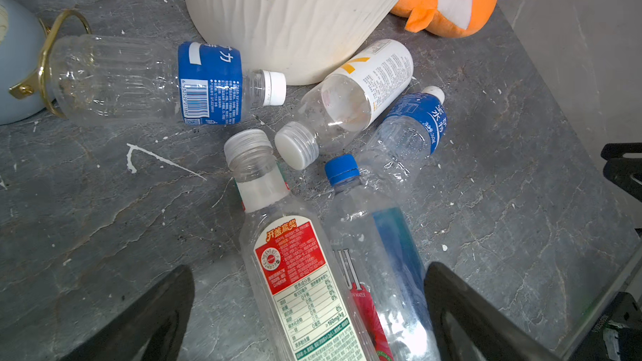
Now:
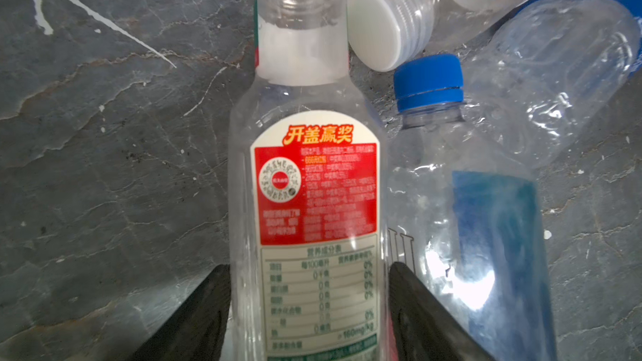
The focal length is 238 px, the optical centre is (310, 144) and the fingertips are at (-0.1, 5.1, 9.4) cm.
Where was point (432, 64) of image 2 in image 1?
[340, 159]
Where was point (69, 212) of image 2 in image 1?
[140, 282]
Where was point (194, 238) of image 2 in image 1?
[221, 288]
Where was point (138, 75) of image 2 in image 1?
[185, 187]
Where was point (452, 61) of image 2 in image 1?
[348, 156]
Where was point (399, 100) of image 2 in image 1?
[330, 180]
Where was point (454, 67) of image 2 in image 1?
[350, 159]
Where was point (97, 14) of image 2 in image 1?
[161, 157]
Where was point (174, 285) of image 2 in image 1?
[209, 325]
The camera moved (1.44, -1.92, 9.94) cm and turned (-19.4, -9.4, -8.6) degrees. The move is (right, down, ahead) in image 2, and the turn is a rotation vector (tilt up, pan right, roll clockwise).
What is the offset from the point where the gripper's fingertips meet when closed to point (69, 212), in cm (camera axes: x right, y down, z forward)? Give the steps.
In image 1: (140, 282)
Lens distortion: small
Without the rotation = (140, 282) rotated by (19.4, 9.4, 8.6) degrees = (197, 163)
Disparity in x = 197 - 69 = 128 px
Pixels from centre = 197 - 310 = -113 px
Depth = (focal length * move right - pixels from centre * move ahead) / disparity = (238 * 1.44 - (-113) * 9.94) / 128 = (342.72 - (-1123.22)) / 128 = 1465.94 / 128 = 11.5 cm
Right of the camera ≈ -11.7 cm
Down from the camera ≈ 3.1 cm
From the fingertips = (right, down, depth) - fingertips = (-11.7, 3.1, 11.5) - (-0.1, 5.1, 9.4) = (-11.6, -2.0, 2.1) cm
Would the fingertips close on that exact spot? no
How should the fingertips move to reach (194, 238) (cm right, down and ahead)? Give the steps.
In image 1: (221, 288)
Lens distortion: small
Without the rotation = (221, 288) rotated by (19.4, 9.4, 8.6) degrees = (259, 180)
Disparity in x = 259 - 194 = 65 px
Pixels from centre = 259 - 310 = -51 px
Depth = (focal length * move right - pixels from centre * move ahead) / disparity = (238 * 1.44 - (-51) * 9.94) / 65 = (342.72 - (-506.94)) / 65 = 849.66 / 65 = 13.1 cm
Right of the camera ≈ -6.4 cm
Down from the camera ≈ 4.8 cm
From the fingertips = (right, down, depth) - fingertips = (-6.4, 4.8, 13.1) - (-0.1, 5.1, 9.4) = (-6.3, -0.3, 3.7) cm
Would the fingertips close on that exact spot? no
